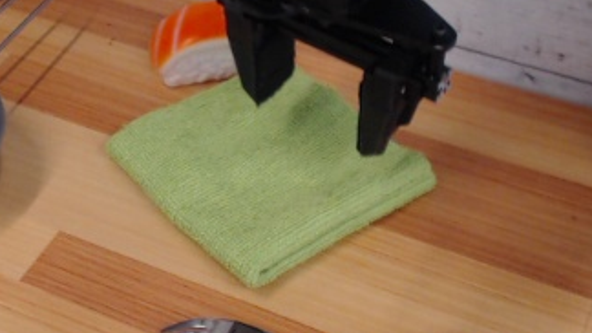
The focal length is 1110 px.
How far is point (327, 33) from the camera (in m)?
0.42
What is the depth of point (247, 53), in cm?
44.9
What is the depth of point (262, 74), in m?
0.46
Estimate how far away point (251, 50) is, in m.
0.45
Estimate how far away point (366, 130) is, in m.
0.43
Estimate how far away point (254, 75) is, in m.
0.46
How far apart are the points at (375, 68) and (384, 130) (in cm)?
2.9
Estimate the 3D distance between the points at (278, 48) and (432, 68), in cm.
7.9
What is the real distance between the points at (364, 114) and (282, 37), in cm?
5.6
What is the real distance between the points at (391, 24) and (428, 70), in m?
0.02
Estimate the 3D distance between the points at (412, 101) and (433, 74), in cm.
3.5
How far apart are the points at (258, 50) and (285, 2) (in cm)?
2.2
